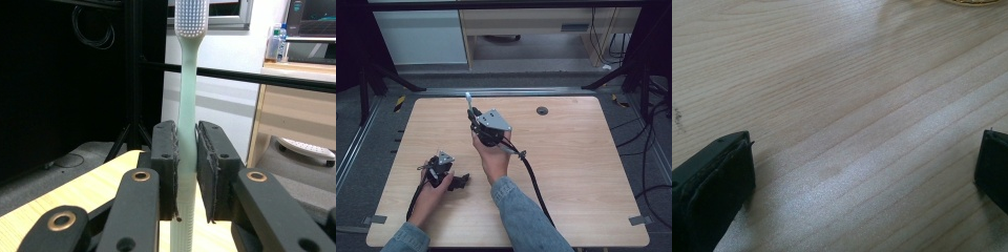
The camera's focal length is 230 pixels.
Prompt: Tell me the distance from the viewpoint to the pale green toothbrush at (186, 88). Reply in plain English.
Response: In this image, the depth of the pale green toothbrush at (186, 88) is roughly 10cm.

Prompt: Which is the more faraway one, the point at (324, 107) or the point at (245, 105)? Reply in plain English.
Response: Of the point at (324, 107) and the point at (245, 105), the one with the larger depth is the point at (245, 105).

Prompt: Less than 330cm between the lens and the point at (154, 118)?
Response: yes

Prompt: So how far away from us is the point at (219, 90) in this picture? Reply in plain English.
Response: The estimated depth of the point at (219, 90) from the camera is 141cm.

Prompt: What's the distance from my viewpoint to the point at (252, 41)? Reply in plain English.
Response: Along the camera's viewing axis, the point at (252, 41) is 119cm out.

Prompt: is the point at (41, 158) further away than 100cm from cam
Response: yes

Prompt: What's the length of the vector from the pale green toothbrush at (186, 88) to the point at (41, 158)? Reply in plain English.
Response: The real-world distance between the pale green toothbrush at (186, 88) and the point at (41, 158) is approximately 150cm.

Prompt: the depth at the point at (224, 157)? Reply in plain English.
Response: Seen from the camera, the point at (224, 157) lies at a depth of 8cm.

